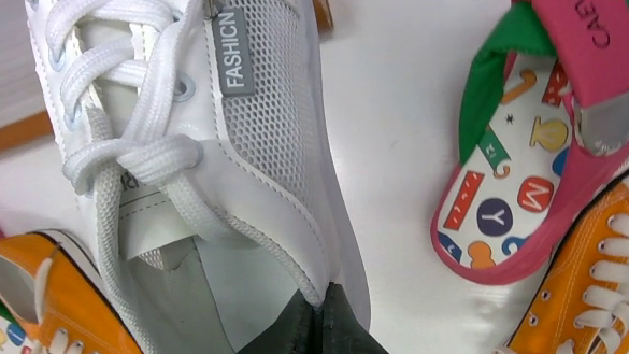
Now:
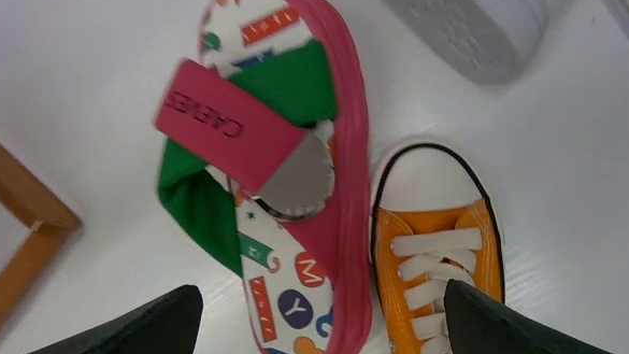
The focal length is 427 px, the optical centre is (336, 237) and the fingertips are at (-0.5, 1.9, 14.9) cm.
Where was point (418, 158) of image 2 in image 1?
out of view
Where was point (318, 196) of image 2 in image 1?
[616, 142]
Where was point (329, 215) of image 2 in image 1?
[600, 163]
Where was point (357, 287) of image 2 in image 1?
[555, 233]
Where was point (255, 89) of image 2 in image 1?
out of view
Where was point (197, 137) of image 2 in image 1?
[566, 26]
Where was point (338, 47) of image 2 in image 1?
out of view
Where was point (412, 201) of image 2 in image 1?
out of view
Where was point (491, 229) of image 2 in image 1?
out of view
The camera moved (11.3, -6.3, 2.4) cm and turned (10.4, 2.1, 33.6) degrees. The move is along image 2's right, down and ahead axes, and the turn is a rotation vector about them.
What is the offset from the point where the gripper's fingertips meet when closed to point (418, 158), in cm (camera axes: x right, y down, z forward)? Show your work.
In image 1: out of view, so can't triangulate
Depth ~ 25.8 cm
Right of the camera = (x - centre x) * depth / focal length = (418 - 336) * 25.8 / 427 = 5.0 cm
Down from the camera = (y - centre y) * depth / focal length = (158 - 237) * 25.8 / 427 = -4.8 cm
Offset = (right, down, depth) - fingertips = (5.0, -4.8, 25.8) - (-0.5, 1.9, 14.9) = (5.5, -6.7, 10.9) cm
Between the fingers? no
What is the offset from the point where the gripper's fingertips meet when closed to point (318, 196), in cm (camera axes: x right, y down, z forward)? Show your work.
In image 1: (616, 142)
Lens distortion: small
With the camera's turn undone = (616, 142) rotated by (-10.4, -2.1, -33.6) degrees = (511, 94)
Shift in x = 511 - 318 = 193 px
Pixels from centre = 511 - 336 = 175 px
Depth = (focal length * move right - pixels from centre * move ahead) / shift = (427 * 11.3 - 175 * 2.4) / 193 = (4825.1 - 420) / 193 = 4405.1 / 193 = 22.8 cm
Right of the camera = (x - centre x) * depth / focal length = (318 - 336) * 22.8 / 427 = -1.0 cm
Down from the camera = (y - centre y) * depth / focal length = (196 - 237) * 22.8 / 427 = -2.2 cm
Offset = (right, down, depth) - fingertips = (-1.0, -2.2, 22.8) - (-0.5, 1.9, 14.9) = (-0.5, -4.1, 7.9) cm
Between the fingers? no
